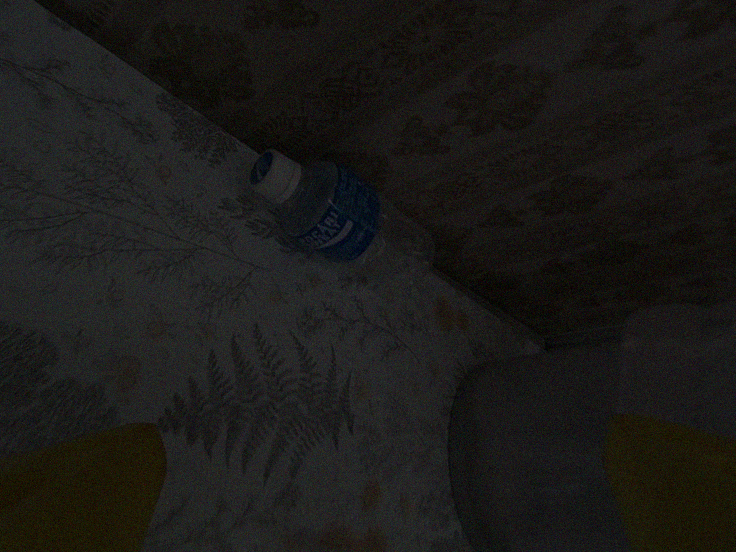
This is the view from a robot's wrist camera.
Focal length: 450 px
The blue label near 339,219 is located 22.4 cm from the end effector's fingertips.
